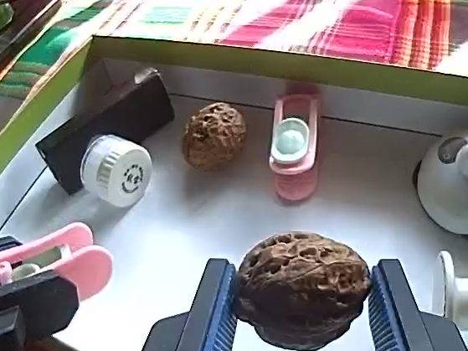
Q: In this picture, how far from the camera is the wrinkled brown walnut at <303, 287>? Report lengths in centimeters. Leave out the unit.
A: 10.5
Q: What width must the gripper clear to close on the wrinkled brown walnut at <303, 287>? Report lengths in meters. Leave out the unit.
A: 0.029
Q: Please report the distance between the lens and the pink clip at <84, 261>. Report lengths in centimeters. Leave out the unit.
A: 13.6
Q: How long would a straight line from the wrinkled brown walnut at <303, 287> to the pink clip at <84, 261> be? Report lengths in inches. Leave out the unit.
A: 2.7
